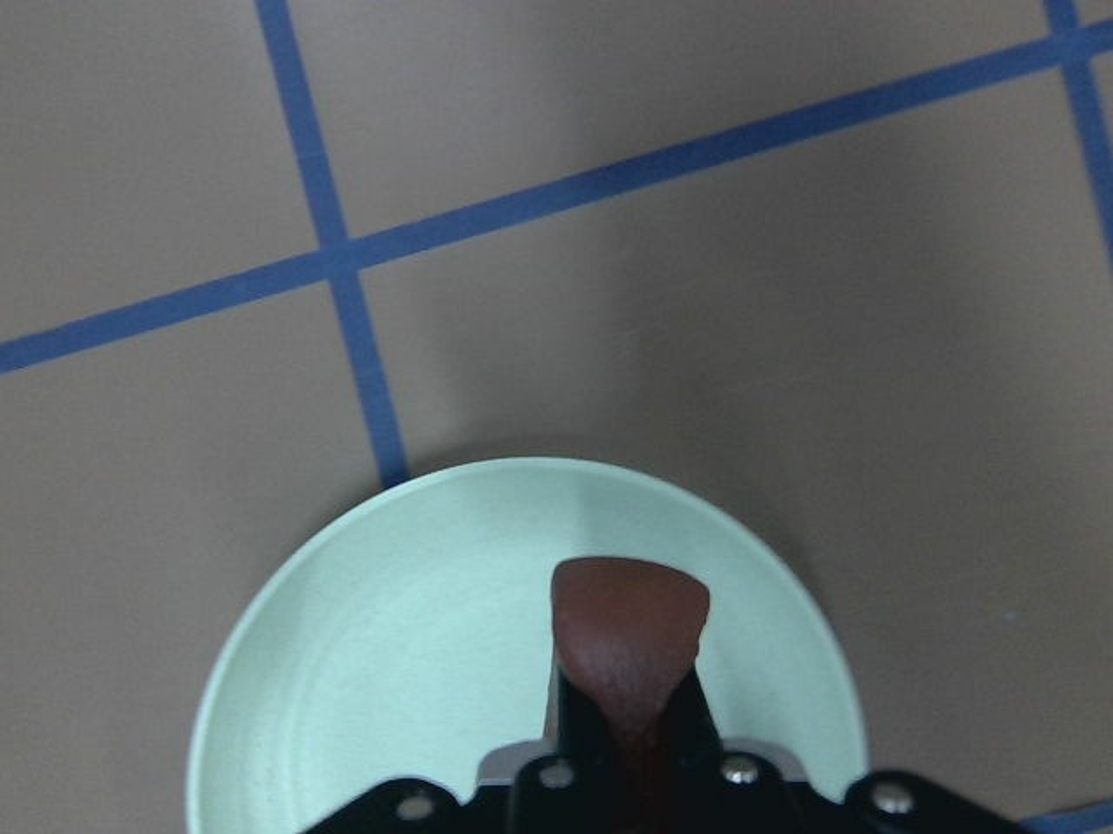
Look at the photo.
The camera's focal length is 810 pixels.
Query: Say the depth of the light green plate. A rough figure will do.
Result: roughly 0.25 meters
